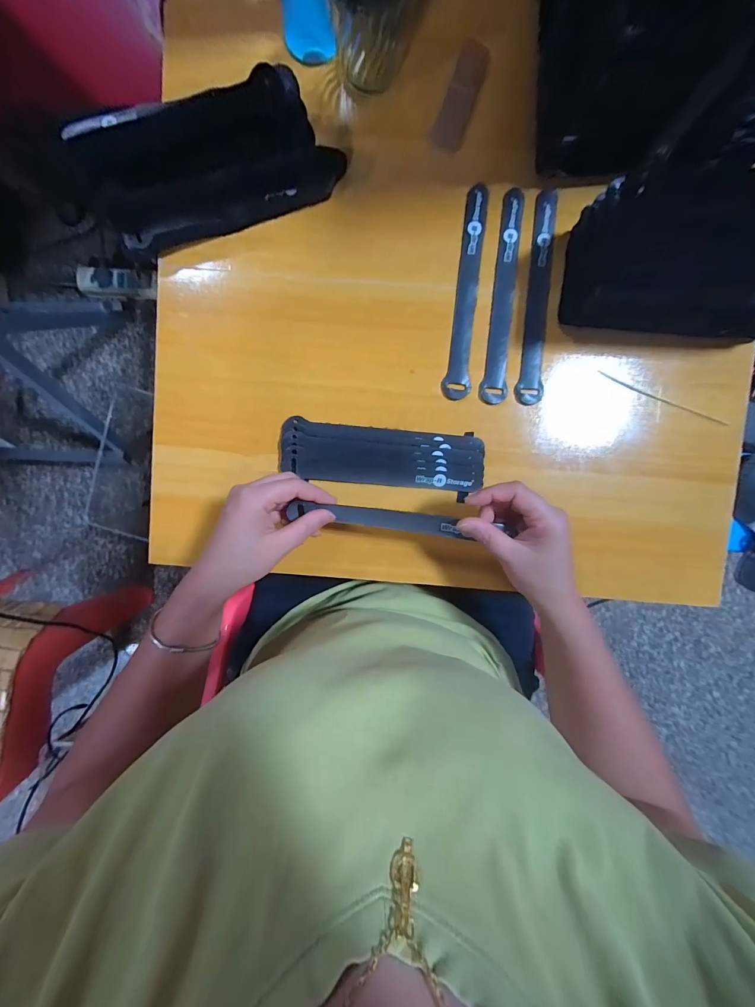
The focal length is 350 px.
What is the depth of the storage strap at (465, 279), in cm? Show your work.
Edge pixels: (483, 184), (454, 401)
True size ≈ 21.5 cm
Apparent size = sqrt((483 - 454)^2 + (401 - 184)^2) = 219 px
Distance from the camera = focal length * true size / apparent size = 350 * 21.5 / 219 = 34.4 cm
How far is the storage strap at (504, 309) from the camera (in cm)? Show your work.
Edge pixels: (511, 188), (492, 405)
True size ≈ 21.4 cm
Apparent size = sqrt((511 - 492)^2 + (405 - 188)^2) = 218 px
Distance from the camera = focal length * true size / apparent size = 350 * 21.4 / 218 = 34.4 cm
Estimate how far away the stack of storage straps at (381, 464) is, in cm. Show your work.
Edge pixels: (279, 449), (484, 469)
True size ≈ 21.0 cm
Apparent size = sqrt((484 - 279)^2 + (469 - 449)^2) = 206 px
Distance from the camera = focal length * true size / apparent size = 350 * 21.0 / 206 = 35.7 cm
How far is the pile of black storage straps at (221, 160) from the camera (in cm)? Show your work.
Edge pixels: (85, 199), (312, 128)
True size ≈ 21.6 cm
Apparent size = sqrt((312 - 85)^2 + (199 - 128)^2) = 238 px
Distance from the camera = focal length * true size / apparent size = 350 * 21.6 / 238 = 31.8 cm
